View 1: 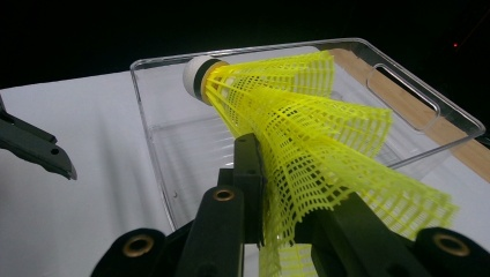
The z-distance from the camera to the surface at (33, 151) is 0.115m.
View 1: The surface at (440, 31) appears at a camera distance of 1.186m.
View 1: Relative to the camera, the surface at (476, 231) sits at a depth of 0.228m.
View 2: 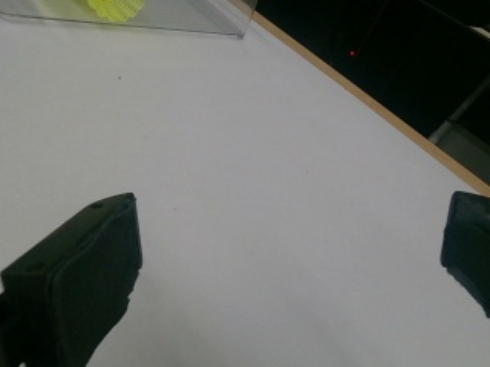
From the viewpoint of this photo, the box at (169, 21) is 0.344m away.
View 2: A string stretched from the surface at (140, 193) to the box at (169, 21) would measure 0.233m.
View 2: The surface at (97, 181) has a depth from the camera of 0.183m.
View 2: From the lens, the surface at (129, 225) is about 0.086m away.
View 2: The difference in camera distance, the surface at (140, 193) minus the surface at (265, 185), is -0.041m.
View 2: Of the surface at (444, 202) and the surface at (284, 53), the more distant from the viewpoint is the surface at (284, 53).
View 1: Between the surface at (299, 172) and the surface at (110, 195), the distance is 0.185m.
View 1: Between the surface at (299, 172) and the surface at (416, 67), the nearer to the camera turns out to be the surface at (299, 172).
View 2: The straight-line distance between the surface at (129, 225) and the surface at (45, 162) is 0.123m.
